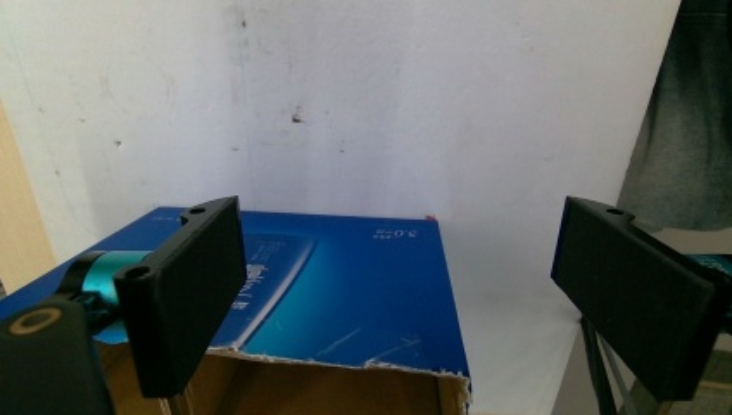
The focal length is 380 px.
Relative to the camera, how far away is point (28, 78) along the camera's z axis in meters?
0.30

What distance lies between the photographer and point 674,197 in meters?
0.40

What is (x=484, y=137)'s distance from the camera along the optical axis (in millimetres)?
289

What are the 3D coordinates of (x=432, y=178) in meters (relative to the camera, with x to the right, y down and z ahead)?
(0.054, -0.023, 0.305)

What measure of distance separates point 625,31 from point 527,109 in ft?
0.26

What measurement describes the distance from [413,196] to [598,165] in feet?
0.48

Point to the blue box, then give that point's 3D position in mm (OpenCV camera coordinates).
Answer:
(346,286), at (-12, 47, 225)

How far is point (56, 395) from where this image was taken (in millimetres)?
45

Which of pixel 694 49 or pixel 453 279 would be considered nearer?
pixel 453 279

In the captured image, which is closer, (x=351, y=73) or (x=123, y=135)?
(x=351, y=73)

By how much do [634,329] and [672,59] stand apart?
44.4 centimetres

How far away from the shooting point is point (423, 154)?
29.8cm

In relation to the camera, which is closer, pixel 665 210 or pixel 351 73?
pixel 351 73

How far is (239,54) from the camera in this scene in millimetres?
279

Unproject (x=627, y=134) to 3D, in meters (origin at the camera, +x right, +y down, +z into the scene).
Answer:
(0.196, -0.055, 0.279)

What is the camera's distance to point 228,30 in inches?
10.77

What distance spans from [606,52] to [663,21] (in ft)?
0.12

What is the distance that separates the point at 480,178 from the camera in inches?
11.88
